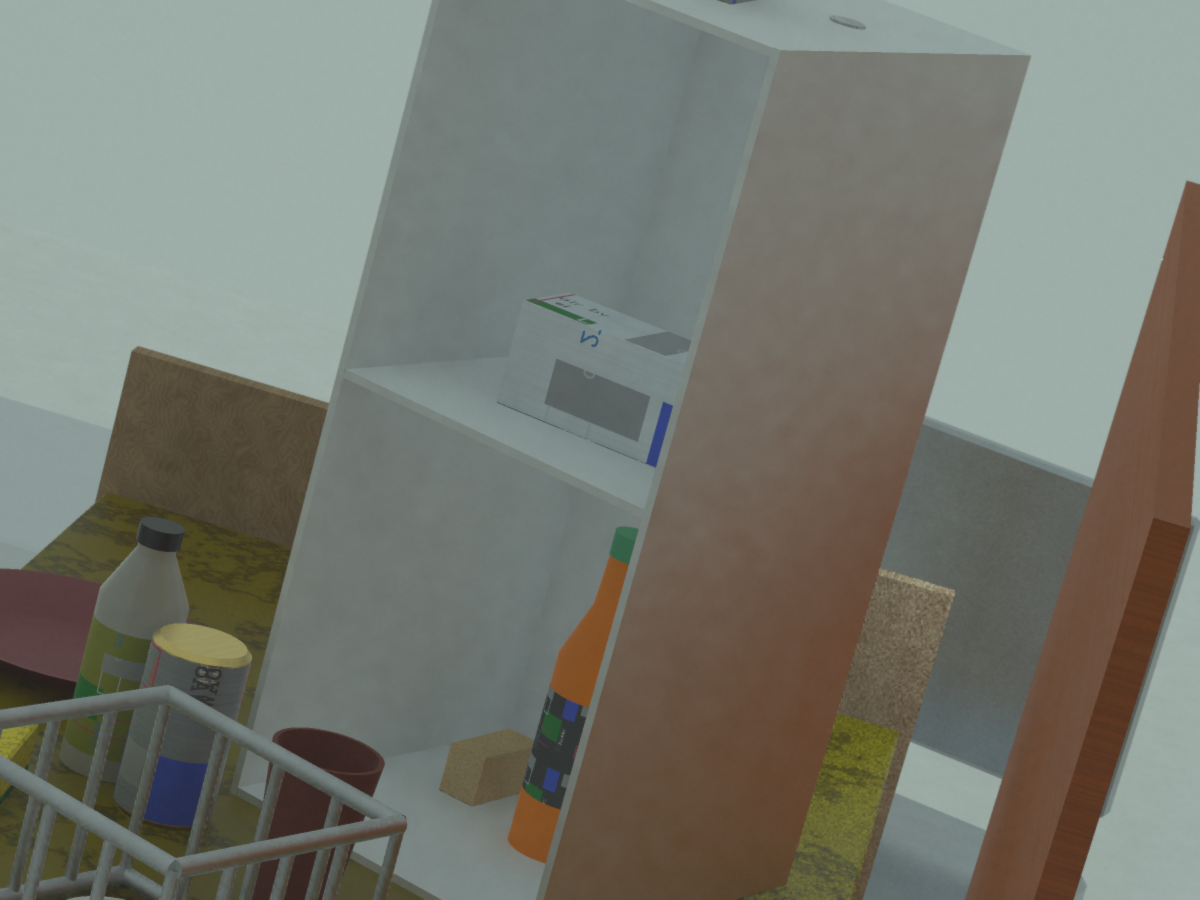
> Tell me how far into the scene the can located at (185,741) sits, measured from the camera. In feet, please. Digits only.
8.8
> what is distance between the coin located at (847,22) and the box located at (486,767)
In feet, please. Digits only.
1.9
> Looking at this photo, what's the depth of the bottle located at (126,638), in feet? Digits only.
9.0
